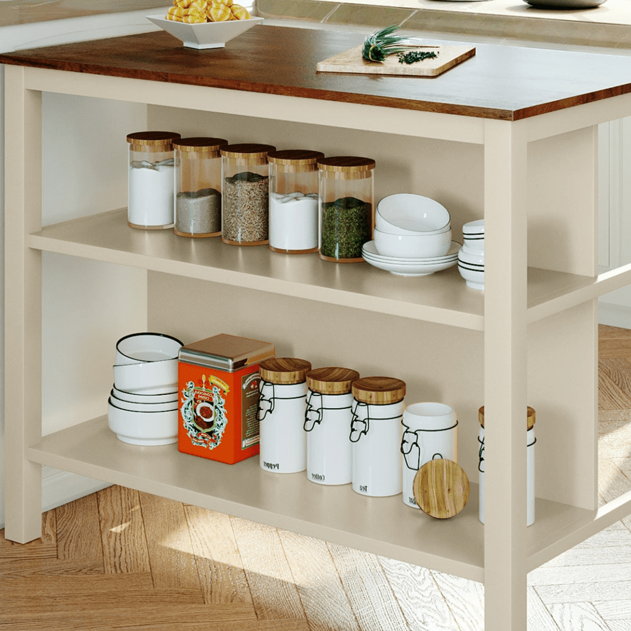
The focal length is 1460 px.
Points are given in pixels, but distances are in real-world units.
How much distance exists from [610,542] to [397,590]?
0.49m

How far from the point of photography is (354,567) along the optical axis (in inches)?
114

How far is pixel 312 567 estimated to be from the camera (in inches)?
114

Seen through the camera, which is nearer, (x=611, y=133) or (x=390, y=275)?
(x=390, y=275)

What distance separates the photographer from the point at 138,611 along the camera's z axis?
273 centimetres

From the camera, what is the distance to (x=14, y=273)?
291 cm

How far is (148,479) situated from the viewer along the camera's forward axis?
9.25ft

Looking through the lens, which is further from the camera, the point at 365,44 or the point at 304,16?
the point at 304,16

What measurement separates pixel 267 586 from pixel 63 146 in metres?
1.00

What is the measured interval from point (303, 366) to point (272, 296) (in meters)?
0.27

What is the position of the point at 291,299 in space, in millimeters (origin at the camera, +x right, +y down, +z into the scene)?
(-50, -33, 3046)

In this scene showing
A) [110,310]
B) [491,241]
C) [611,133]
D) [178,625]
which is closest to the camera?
[491,241]

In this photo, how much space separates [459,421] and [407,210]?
45 cm

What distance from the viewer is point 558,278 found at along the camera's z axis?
2519 mm

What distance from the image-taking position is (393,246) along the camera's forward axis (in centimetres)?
256

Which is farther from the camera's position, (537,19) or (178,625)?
(537,19)

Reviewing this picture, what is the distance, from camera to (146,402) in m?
2.98

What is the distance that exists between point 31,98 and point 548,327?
3.57 ft

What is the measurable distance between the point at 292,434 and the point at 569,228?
2.19 feet

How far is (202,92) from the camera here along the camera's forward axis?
2567 mm

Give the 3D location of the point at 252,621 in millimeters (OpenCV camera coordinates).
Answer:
(-113, 553, 2685)

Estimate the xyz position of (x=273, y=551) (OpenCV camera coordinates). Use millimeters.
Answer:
(-83, 473, 2977)

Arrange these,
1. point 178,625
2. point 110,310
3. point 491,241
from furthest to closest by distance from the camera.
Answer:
1. point 110,310
2. point 178,625
3. point 491,241
